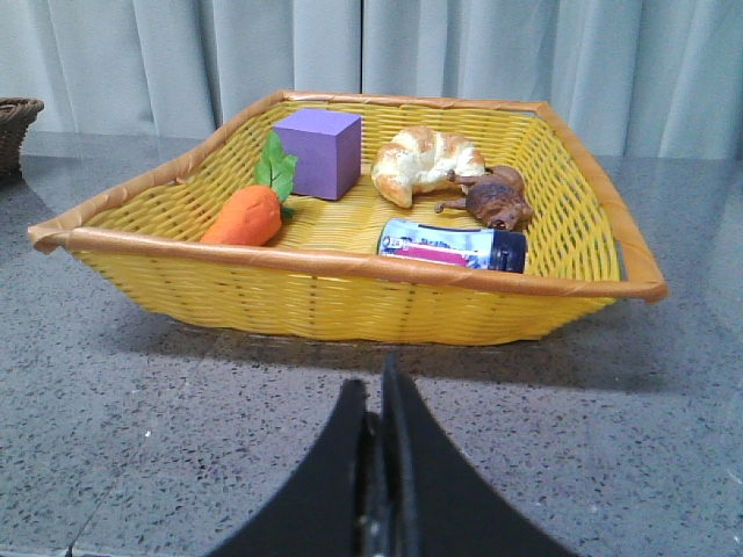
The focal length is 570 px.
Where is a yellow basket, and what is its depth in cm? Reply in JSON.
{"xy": [318, 283], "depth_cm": 25.9}
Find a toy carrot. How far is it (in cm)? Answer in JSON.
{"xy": [249, 221], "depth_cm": 38.3}
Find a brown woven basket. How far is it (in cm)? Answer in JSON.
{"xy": [19, 110], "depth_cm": 56.3}
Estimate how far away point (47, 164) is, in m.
0.647
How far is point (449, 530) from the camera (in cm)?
6.5
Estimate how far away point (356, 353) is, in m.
0.302
